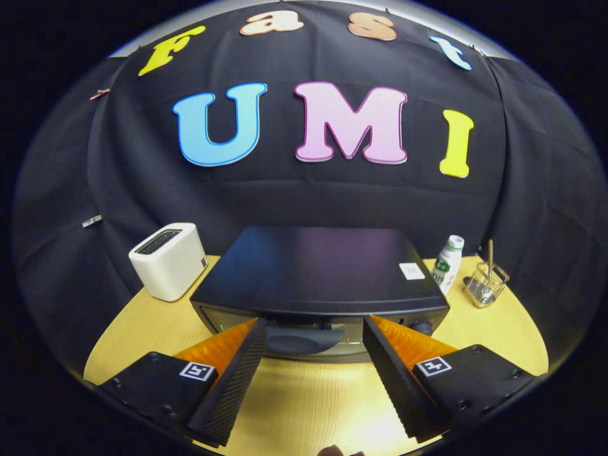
* **depth of the wooden table @ (x=157, y=329):** 32 centimeters.
* **the surface at (x=320, y=94) camera range:** 55 centimeters.
* **the black toaster oven @ (x=316, y=268) depth:** 26 centimeters.
* **range delta the white slot toaster @ (x=168, y=259) minus the dark curved door handle @ (x=304, y=341):** 23 centimeters.
